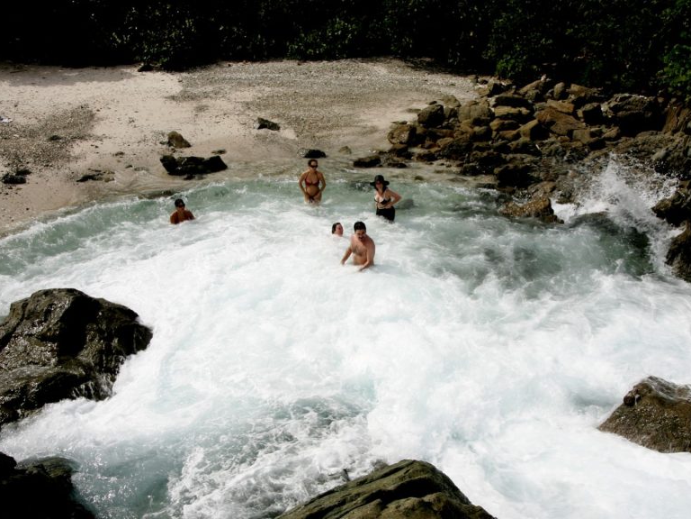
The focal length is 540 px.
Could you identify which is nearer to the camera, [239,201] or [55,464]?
[55,464]

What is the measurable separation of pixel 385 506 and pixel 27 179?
13.7 meters

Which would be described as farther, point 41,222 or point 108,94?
point 108,94

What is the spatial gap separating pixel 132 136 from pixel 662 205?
14742 millimetres

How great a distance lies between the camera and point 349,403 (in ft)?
25.3

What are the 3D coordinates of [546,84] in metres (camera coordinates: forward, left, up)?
(19.29, -7.25, 6.30)

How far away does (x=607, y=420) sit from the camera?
22.7 feet

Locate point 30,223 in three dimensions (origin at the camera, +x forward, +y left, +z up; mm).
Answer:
(12645, 7123, 826)

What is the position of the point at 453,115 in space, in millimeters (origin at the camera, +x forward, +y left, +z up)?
(18030, -3634, 4794)

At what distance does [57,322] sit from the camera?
27.6 ft

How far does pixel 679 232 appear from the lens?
11322mm

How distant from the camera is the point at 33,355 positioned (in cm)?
819

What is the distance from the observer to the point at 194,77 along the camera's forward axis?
864 inches

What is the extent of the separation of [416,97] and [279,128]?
5658 mm

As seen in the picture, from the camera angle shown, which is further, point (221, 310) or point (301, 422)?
point (221, 310)

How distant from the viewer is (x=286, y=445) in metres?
6.94

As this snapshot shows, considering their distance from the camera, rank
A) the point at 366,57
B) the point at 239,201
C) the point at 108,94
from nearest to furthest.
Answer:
the point at 239,201
the point at 108,94
the point at 366,57

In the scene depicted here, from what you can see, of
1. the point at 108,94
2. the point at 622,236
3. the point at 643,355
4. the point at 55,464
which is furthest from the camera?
the point at 108,94

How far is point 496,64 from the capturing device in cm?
2268

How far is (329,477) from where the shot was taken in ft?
21.0

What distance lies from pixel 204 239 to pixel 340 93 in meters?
10.9

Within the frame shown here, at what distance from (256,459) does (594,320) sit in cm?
606

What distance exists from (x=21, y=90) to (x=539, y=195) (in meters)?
18.2
